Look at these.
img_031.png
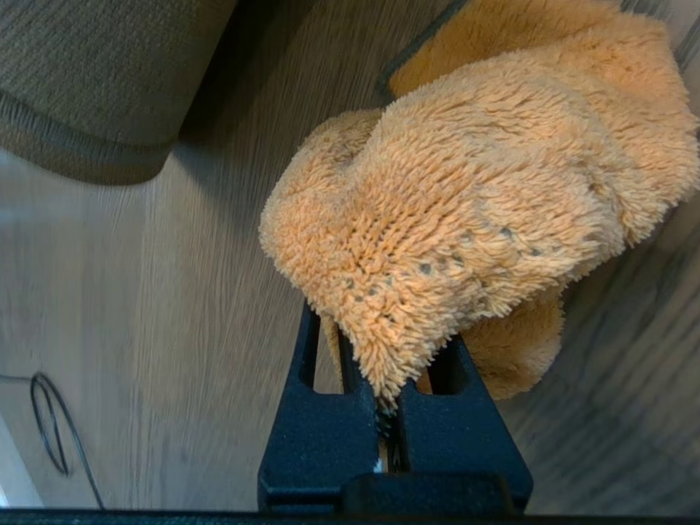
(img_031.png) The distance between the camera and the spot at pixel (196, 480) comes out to 367 millimetres.
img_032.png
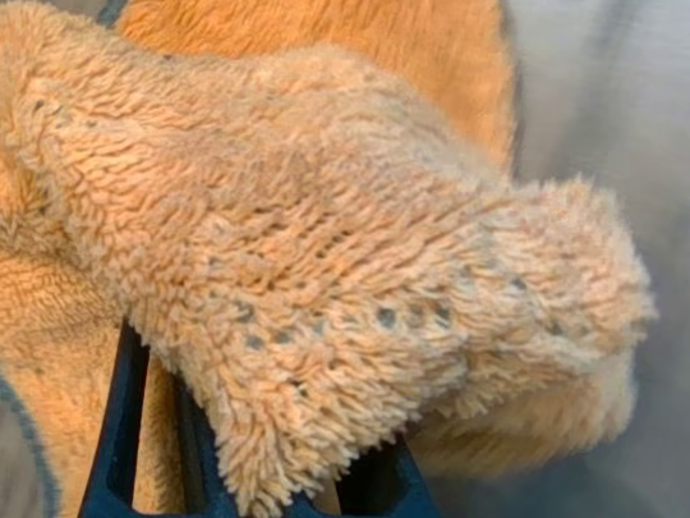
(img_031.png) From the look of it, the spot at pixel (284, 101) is 228 millimetres from the camera.
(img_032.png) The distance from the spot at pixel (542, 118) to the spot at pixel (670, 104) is 15 millimetres.
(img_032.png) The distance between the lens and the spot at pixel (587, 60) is 122 millimetres.
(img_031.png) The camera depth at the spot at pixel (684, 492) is 136 millimetres.
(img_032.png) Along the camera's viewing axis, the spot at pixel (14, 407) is 145 millimetres out.
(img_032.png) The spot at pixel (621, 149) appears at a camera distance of 120 millimetres.
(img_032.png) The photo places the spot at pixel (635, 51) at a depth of 120 millimetres.
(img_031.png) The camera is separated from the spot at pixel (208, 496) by 358 millimetres.
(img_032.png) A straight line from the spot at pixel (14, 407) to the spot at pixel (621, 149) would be 109 millimetres long.
